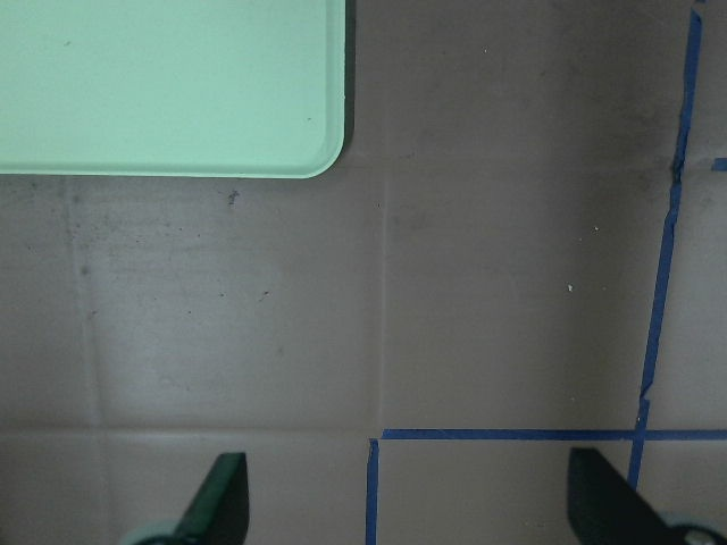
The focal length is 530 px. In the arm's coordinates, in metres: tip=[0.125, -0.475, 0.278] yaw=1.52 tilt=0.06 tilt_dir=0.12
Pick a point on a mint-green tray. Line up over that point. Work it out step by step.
Mint-green tray: pixel (155, 87)
Spot straight below the gripper: (379, 289)
Offset right in the image ≈ -0.166 m
Offset up in the image ≈ 0.161 m
Image right, in the arm's axes = (cos(yaw), sin(yaw)) = (cos(1.52), sin(1.52)) = (0.051, 0.999)
Image up, in the arm's axes = (-sin(yaw), cos(yaw)) = (-0.999, 0.051)
Move = offset right × image right + offset up × image up = -0.166 × (0.051, 0.999) + 0.161 × (-0.999, 0.051) = (-0.169, -0.158) m
Target = tip + move = (0.125, -0.475) + (-0.169, -0.158) = (-0.044, -0.633) m
Length of the move = √((-0.169)² + (-0.158)²) = 0.231 m
Lined up already (within 0.02 m)? 0.231 ≥ 0.02, so no
